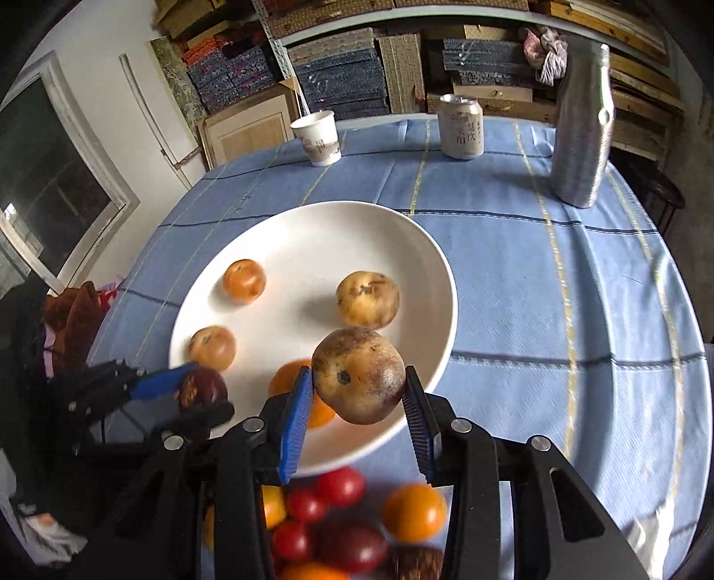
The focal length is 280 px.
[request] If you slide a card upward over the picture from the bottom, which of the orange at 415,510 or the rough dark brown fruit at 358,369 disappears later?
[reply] the rough dark brown fruit
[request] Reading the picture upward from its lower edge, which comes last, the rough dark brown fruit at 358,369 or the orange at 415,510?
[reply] the rough dark brown fruit
